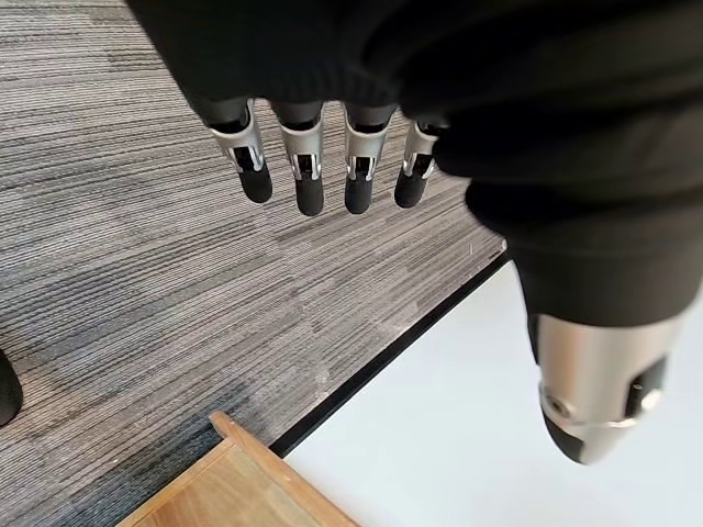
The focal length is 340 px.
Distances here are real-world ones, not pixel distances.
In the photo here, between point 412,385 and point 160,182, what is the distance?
0.60 metres

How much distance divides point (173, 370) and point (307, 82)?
63.3 cm

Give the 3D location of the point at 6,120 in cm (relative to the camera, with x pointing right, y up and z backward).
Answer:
(-47.2, 21.9, -45.2)

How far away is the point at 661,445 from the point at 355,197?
0.54 metres

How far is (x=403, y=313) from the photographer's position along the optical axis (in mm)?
949

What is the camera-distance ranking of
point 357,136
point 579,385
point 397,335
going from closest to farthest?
1. point 579,385
2. point 357,136
3. point 397,335

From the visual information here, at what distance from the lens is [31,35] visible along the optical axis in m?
0.47

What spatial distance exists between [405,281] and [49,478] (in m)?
0.79

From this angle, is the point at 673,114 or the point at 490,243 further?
the point at 490,243

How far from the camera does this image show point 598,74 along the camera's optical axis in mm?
41

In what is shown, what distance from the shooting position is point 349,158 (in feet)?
0.52

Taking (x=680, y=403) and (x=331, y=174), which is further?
(x=331, y=174)

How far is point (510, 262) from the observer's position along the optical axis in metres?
1.12

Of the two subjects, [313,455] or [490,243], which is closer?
[313,455]

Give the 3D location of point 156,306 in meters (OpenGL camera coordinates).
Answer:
(-0.335, -0.039, -0.570)

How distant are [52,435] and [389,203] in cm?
79.3

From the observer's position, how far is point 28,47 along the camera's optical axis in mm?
464

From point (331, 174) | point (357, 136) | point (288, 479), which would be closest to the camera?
point (357, 136)

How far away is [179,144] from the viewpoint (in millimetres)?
590

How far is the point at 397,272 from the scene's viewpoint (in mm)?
931

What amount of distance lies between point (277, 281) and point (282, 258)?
4.9cm

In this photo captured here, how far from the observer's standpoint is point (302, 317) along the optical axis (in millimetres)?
744

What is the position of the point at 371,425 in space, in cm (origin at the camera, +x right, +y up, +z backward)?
(2.4, -27.0, -65.3)
